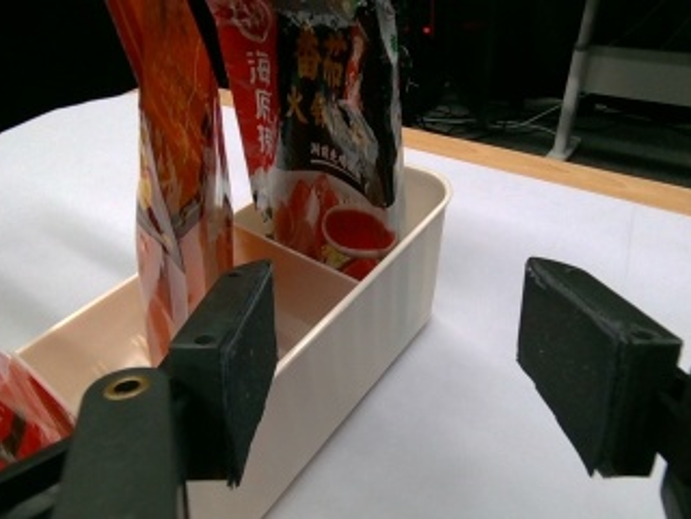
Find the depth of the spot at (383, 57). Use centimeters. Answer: About 17.2 centimeters
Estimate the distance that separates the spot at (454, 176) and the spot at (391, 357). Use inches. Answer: About 8.7 inches
